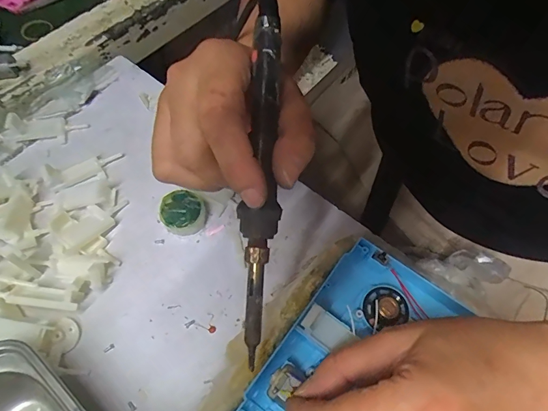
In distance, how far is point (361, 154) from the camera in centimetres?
37.8

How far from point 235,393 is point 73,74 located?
318 millimetres

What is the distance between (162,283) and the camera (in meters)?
0.276

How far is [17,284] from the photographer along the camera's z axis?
10.06 inches

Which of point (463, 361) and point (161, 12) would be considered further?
point (161, 12)

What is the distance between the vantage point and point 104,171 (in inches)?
12.51

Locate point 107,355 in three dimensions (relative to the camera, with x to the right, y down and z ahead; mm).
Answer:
(-110, 100, 252)

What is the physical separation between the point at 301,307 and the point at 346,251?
0.049 metres

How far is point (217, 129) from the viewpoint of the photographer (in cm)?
17.0

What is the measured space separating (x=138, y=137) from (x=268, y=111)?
191 mm

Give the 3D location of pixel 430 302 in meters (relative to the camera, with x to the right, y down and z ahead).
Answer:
(0.098, 0.061, 0.232)

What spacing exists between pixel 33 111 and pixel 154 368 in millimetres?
258

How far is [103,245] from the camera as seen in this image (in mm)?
286

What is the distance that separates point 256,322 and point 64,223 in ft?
0.604

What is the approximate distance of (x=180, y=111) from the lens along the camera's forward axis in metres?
0.189

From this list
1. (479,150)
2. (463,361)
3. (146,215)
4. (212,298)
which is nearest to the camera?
(463,361)

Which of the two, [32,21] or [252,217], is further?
[32,21]

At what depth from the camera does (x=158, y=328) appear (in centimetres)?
26.1

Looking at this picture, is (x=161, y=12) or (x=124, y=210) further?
(x=161, y=12)

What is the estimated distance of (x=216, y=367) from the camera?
0.249 m

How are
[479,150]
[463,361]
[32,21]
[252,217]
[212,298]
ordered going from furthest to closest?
[32,21] → [212,298] → [479,150] → [252,217] → [463,361]

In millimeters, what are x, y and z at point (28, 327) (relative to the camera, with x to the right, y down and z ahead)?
(-150, 75, 234)

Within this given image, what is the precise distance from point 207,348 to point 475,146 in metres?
0.219
